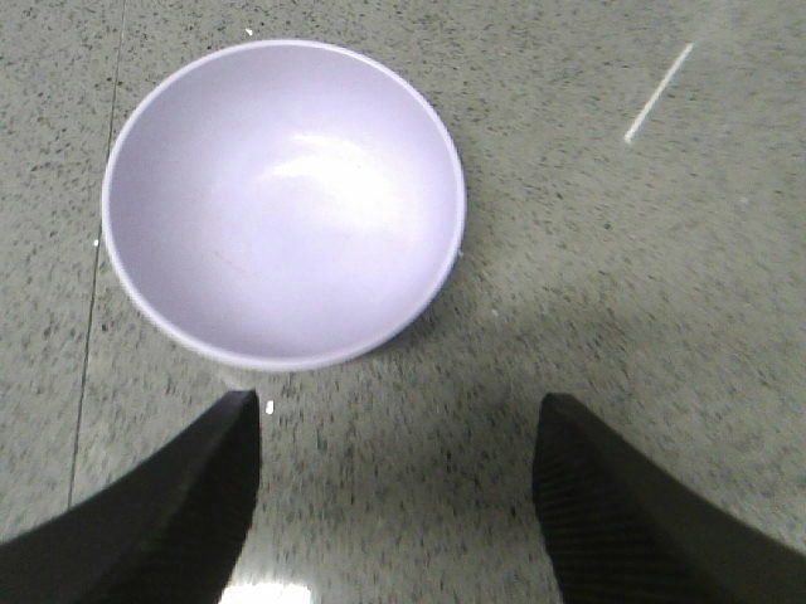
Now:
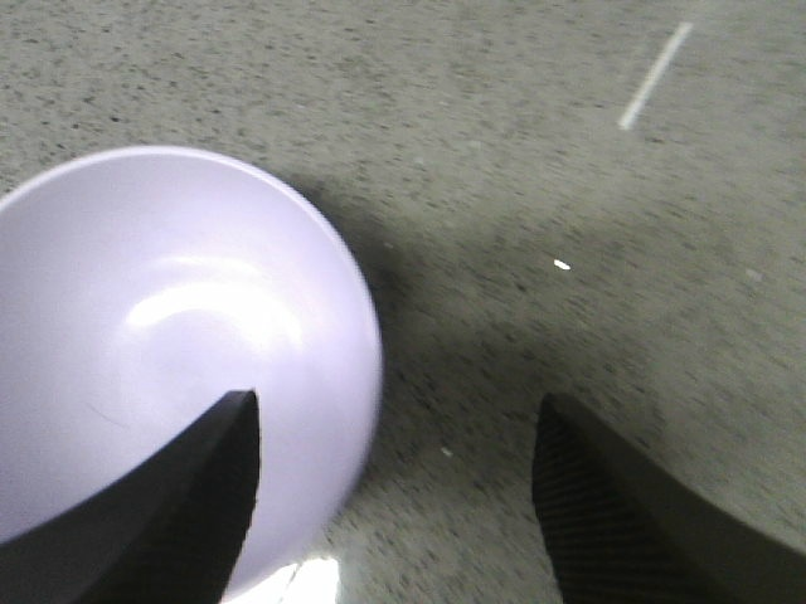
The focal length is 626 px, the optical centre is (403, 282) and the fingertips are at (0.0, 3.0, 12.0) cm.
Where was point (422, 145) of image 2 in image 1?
[485, 85]
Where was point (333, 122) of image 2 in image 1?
[414, 61]
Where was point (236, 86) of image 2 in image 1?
[337, 28]
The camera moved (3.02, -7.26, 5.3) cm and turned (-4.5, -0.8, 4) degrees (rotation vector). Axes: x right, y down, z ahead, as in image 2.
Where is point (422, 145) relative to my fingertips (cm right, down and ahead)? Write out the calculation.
Match in image 1: (485, 85)
Lens distortion: small
With the camera's turn undone = (485, 85) rotated by (4.5, 0.8, -4) degrees = (480, 23)
Parallax in y = 23 - 145 = -122 px
Pixels from centre = 23 - 282 = -259 px
Depth = (focal length * move down - pixels from centre * move ahead) / parallax = (626 * (-7.26) - (-259) * 5.3) / (-122) = (-4544.76 - (-1372.7)) / (-122) = -3172.06 / (-122) = 26.0 cm
Right of the camera = (x - centre x) * depth / focal length = (422 - 403) * 26.0 / 626 = 0.8 cm
Down from the camera = (y - centre y) * depth / focal length = (145 - 282) * 26.0 / 626 = -5.7 cm
Offset = (right, down, depth) - fingertips = (0.8, -5.7, 26.0) - (0.0, 3.0, 12.0) = (0.8, -8.7, 14.0) cm
Between the fingers? no
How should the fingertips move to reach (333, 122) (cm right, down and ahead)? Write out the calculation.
Match in image 1: (414, 61)
Lens distortion: small
With the camera's turn undone = (414, 61) rotated by (4.5, 0.8, -4) degrees = (406, 3)
Parallax in y = 3 - 122 = -119 px
Pixels from centre = 3 - 282 = -279 px
Depth = (focal length * move down - pixels from centre * move ahead) / parallax = (626 * (-7.26) - (-279) * 5.3) / (-119) = (-4544.76 - (-1478.7)) / (-119) = -3066.06 / (-119) = 25.8 cm
Right of the camera = (x - centre x) * depth / focal length = (333 - 403) * 25.8 / 626 = -2.9 cm
Down from the camera = (y - centre y) * depth / focal length = (122 - 282) * 25.8 / 626 = -6.6 cm
Offset = (right, down, depth) - fingertips = (-2.9, -6.6, 25.8) - (0.0, 3.0, 12.0) = (-2.9, -9.6, 13.8) cm
Between the fingers? no
